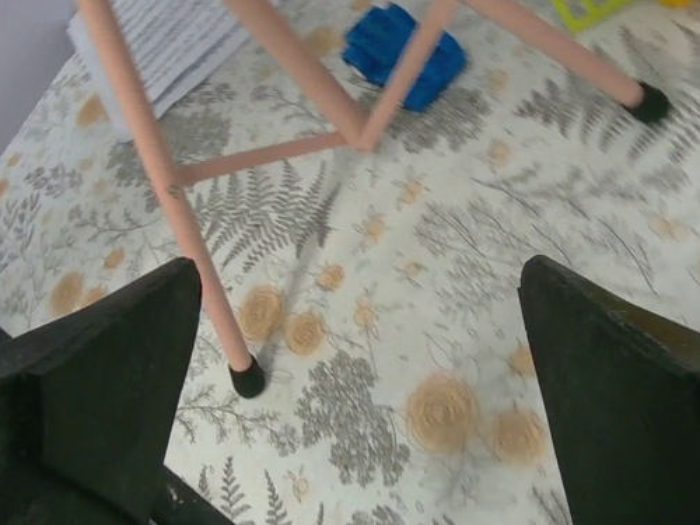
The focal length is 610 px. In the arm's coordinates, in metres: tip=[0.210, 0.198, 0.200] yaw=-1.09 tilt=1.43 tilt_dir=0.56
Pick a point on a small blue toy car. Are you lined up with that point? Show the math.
Small blue toy car: pixel (380, 35)
Going straight down, the gripper lands at: (552, 414)
Gap right in the picture ≈ -0.072 m
Gap up in the picture ≈ 0.260 m
Picture right, in the arm's axes = (cos(yaw), sin(yaw)) = (cos(-1.09), sin(-1.09)) = (0.462, -0.887)
Picture up, in the arm's axes = (-sin(yaw), cos(yaw)) = (0.887, 0.462)
Move = gap right × picture right + gap up × picture up = -0.072 × (0.462, -0.887) + 0.260 × (0.887, 0.462) = (0.197, 0.184) m
Target = tip + move = (0.210, 0.198) + (0.197, 0.184) = (0.407, 0.382) m
Length of the move = √(0.197² + 0.184²) = 0.270 m
Lined up (within 0.02 m)? 0.270 ≥ 0.02, so no
